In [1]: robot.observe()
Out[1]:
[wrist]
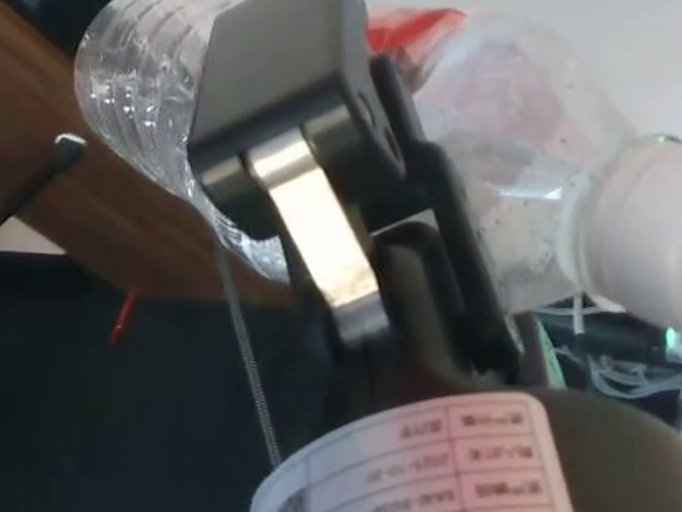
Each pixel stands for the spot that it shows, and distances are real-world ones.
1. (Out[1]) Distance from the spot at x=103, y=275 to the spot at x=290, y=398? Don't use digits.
one foot
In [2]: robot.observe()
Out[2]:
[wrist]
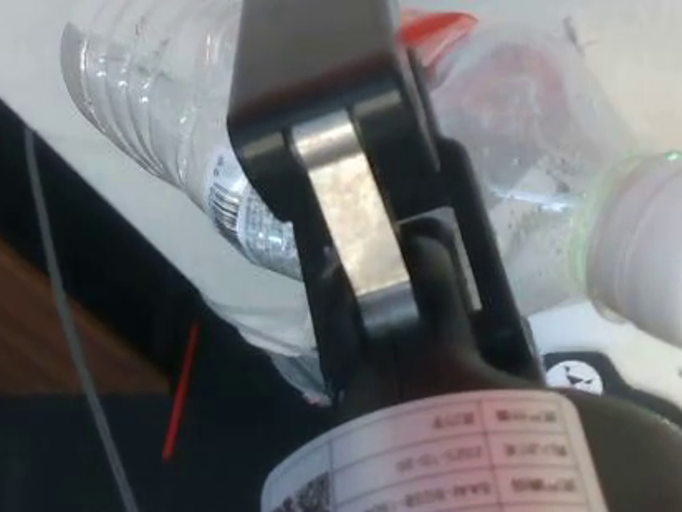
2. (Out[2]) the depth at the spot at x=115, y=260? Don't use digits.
four feet
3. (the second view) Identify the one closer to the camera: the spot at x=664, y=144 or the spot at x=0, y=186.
the spot at x=664, y=144
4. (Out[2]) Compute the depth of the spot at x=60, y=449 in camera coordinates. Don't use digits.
four feet
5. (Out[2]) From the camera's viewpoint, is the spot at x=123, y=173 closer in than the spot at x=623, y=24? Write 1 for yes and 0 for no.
0
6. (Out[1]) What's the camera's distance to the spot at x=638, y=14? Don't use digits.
two feet
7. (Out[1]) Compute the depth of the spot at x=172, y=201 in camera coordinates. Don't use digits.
three feet
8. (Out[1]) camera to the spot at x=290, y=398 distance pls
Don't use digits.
four feet
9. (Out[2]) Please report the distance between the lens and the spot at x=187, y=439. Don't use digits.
four feet
